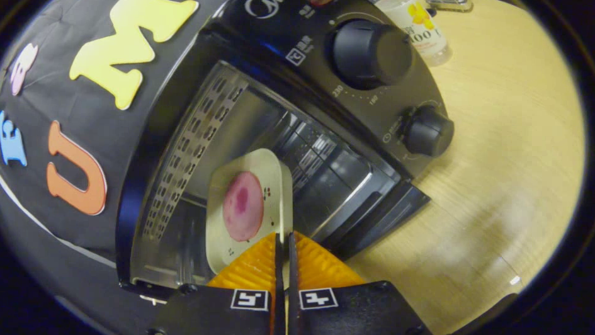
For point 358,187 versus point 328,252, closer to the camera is point 328,252.
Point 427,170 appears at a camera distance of 15.6 cm.
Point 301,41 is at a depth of 6.1 cm.
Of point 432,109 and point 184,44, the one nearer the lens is point 432,109.
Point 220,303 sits 5.0 cm from the camera.
